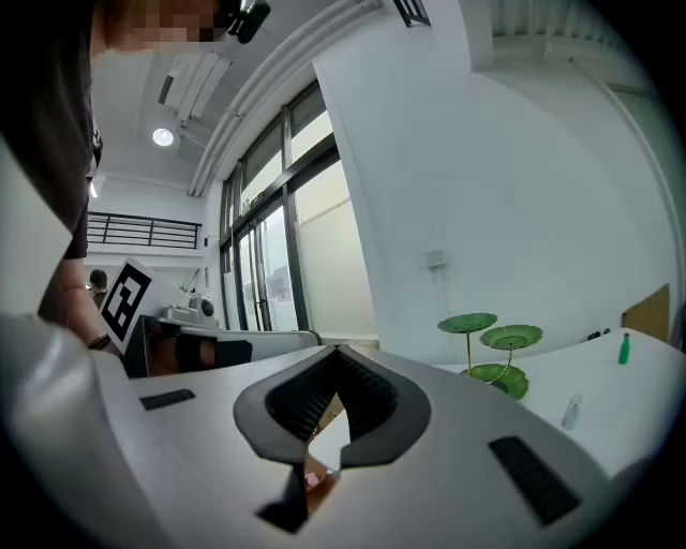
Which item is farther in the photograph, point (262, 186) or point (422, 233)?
point (262, 186)

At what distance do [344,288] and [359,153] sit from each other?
1.075 metres

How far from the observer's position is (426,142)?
0.732m

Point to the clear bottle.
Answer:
[573,411]

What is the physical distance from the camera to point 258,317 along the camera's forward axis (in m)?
2.159

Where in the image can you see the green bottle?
(624, 349)

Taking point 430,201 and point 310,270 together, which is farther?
point 310,270

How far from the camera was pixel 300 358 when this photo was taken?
8.9 centimetres

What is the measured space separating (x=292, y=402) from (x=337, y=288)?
141.1 centimetres

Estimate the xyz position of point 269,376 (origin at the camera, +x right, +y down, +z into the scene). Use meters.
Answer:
(-0.034, 0.052, 0.066)

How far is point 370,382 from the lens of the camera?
0.263 feet

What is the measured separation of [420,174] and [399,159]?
0.575ft

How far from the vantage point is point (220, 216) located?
345.5 cm

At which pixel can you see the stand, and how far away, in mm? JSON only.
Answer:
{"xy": [468, 322], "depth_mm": 413}

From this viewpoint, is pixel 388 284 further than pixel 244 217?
No

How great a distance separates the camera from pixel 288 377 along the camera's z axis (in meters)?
0.068

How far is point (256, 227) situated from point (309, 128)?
5.481 ft

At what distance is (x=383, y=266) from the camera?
893mm

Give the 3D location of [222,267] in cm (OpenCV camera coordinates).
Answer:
(-273.5, -5.0, 326.7)

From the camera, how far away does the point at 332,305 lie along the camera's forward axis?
1.501 m
